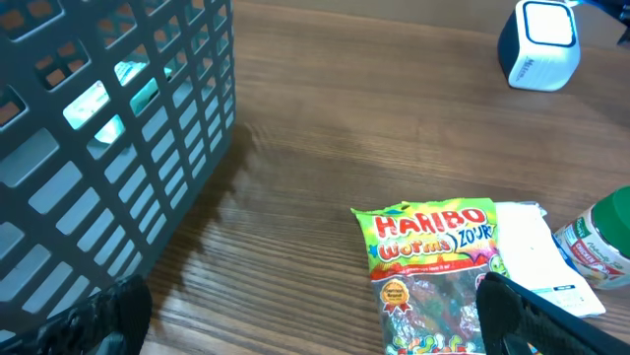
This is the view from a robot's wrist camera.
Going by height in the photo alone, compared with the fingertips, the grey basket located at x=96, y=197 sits higher.
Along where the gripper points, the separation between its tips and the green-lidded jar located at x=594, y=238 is 6.1 inches.
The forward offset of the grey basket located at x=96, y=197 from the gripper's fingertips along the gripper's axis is 3.9 inches.
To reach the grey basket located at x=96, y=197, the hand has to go left.
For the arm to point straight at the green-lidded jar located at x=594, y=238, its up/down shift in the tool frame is 3.8 inches down.
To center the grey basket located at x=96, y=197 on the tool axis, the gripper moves 5.3 inches left and 0.9 inches down.
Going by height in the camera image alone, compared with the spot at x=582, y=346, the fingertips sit higher.
